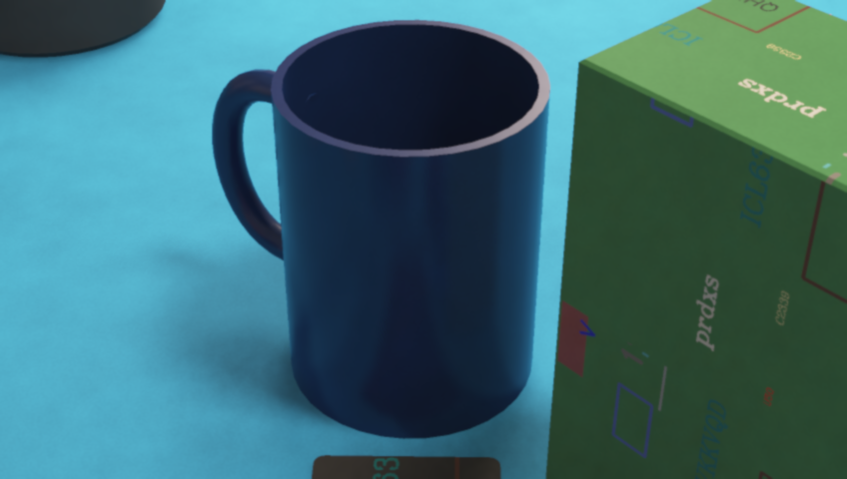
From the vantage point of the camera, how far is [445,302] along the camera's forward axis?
0.364 meters

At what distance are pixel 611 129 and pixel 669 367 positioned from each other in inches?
2.18

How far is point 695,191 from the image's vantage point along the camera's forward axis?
0.264 meters

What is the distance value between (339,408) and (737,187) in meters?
0.174

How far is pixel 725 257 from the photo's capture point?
26.5 centimetres

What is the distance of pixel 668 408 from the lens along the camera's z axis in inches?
11.68

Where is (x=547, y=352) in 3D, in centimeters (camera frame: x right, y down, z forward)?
(4.0, 3.6, 42.4)

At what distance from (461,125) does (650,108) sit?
0.150 meters

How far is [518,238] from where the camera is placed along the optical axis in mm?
367

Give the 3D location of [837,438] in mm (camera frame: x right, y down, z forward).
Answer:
(81, 39, 261)

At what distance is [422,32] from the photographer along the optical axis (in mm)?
395

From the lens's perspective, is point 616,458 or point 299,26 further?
point 299,26

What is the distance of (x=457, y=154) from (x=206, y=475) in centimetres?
12.2

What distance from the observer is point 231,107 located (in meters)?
0.405

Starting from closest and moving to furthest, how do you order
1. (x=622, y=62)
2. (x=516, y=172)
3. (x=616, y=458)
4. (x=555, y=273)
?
(x=622, y=62) < (x=616, y=458) < (x=516, y=172) < (x=555, y=273)

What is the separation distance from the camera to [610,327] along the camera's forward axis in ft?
0.988

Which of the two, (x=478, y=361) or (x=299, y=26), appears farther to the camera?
(x=299, y=26)

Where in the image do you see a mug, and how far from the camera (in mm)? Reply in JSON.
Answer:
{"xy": [399, 226], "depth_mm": 347}
